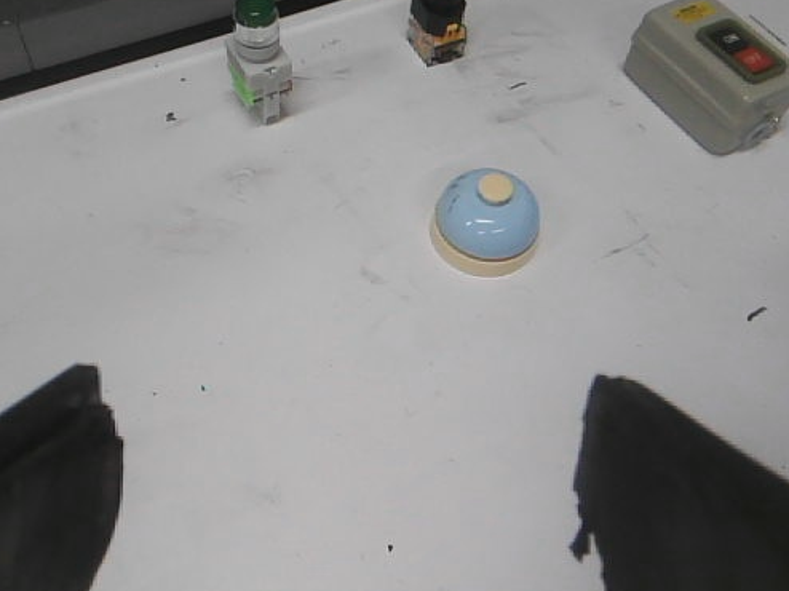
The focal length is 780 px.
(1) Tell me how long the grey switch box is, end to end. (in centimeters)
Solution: Roughly 10.8 cm.
